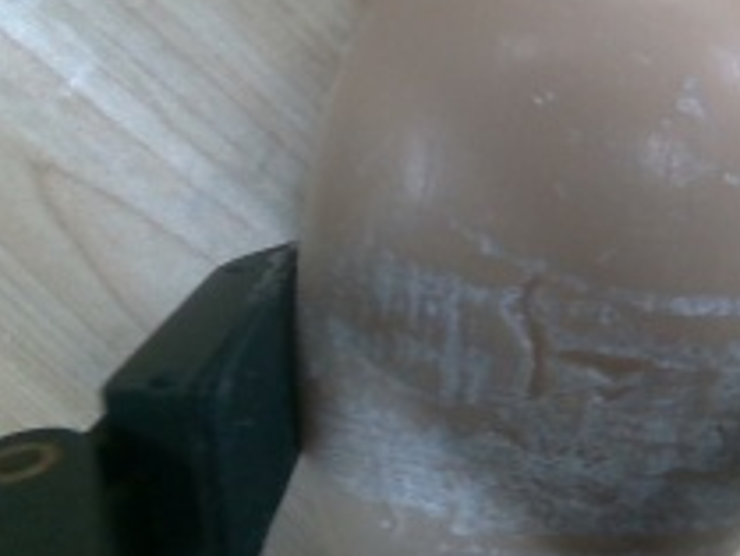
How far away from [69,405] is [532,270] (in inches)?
3.21

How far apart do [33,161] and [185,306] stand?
3.9 cm

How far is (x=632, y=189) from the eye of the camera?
0.213 ft

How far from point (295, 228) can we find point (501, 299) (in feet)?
0.132

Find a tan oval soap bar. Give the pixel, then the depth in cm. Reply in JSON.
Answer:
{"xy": [571, 274], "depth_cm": 6.8}

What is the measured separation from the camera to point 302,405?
8.7 centimetres

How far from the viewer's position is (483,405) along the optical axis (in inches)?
2.96

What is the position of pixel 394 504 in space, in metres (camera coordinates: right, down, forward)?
(0.003, 0.024, 0.083)

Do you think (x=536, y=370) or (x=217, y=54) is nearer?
(x=536, y=370)

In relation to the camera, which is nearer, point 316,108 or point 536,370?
point 536,370

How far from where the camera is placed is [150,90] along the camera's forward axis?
0.100 m

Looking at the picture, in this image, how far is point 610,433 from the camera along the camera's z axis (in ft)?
0.240

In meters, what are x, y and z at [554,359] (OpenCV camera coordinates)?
(0.018, 0.008, 0.071)

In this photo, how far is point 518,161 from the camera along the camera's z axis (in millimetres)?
66

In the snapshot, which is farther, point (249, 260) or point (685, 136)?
point (249, 260)

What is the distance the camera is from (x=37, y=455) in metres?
0.072

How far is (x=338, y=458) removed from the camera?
85mm

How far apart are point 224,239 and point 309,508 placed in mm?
44
